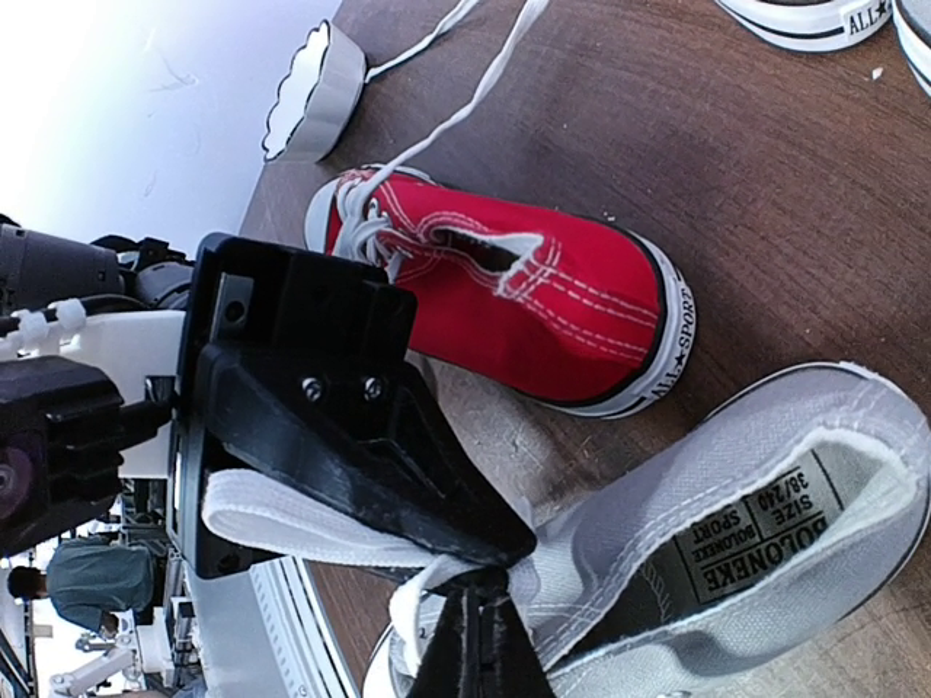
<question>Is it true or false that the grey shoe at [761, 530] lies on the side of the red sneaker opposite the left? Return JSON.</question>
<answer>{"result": "true"}</answer>
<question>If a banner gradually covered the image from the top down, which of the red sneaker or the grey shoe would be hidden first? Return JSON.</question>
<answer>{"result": "the red sneaker"}</answer>
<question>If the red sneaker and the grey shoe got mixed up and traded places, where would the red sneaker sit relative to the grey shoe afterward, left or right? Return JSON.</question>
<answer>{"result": "right"}</answer>
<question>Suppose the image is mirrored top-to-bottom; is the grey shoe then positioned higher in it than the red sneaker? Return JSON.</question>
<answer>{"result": "yes"}</answer>
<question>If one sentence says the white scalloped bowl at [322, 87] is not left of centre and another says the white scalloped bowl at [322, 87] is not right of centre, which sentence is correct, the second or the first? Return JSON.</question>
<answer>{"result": "the second"}</answer>
